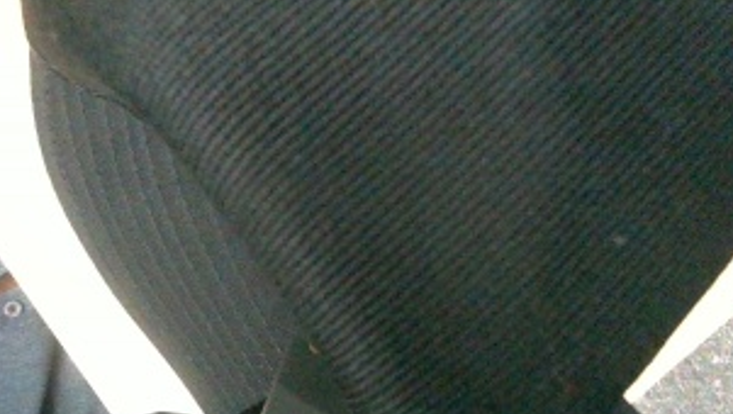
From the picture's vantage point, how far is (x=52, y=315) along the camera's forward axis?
15.55 inches

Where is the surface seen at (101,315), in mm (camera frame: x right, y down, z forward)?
(-204, 83, 395)

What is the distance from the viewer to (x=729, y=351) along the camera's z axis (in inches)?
37.73

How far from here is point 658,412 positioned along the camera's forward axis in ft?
3.076

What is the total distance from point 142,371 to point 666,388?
0.923 metres

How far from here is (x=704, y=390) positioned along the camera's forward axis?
94.5 cm

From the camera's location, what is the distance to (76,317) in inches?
15.52

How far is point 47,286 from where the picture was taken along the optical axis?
15.74 inches

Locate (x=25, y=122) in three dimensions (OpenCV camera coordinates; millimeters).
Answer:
(-278, -68, 425)

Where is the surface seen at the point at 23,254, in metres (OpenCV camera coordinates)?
(-0.271, 0.037, 0.406)

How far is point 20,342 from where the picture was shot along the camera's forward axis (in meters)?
0.400

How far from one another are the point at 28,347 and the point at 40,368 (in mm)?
20

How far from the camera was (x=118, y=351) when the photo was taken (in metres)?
0.389

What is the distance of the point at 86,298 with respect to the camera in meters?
0.398
